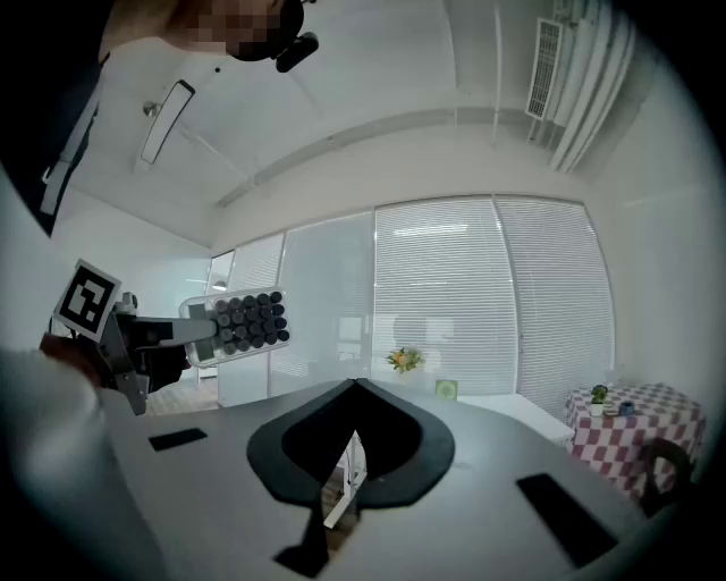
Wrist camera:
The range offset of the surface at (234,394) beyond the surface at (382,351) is 0.40 m.
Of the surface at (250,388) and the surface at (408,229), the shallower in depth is the surface at (408,229).
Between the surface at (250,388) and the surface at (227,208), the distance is 3.13 m.
